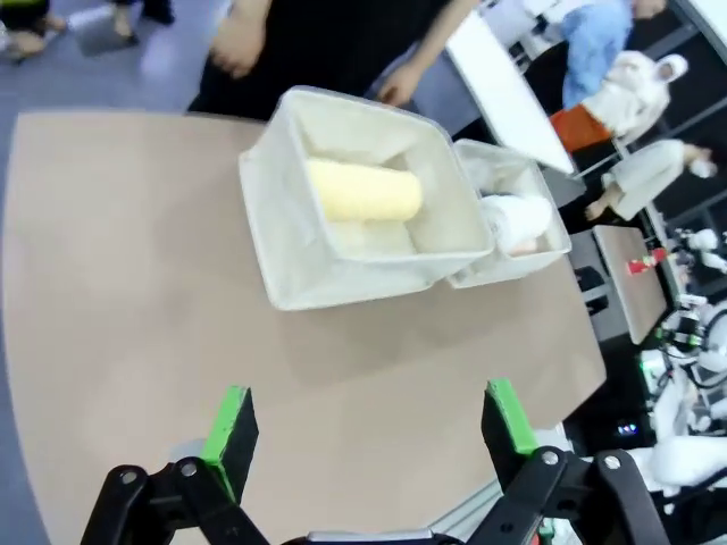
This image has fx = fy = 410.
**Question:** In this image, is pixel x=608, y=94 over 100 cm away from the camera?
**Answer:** yes

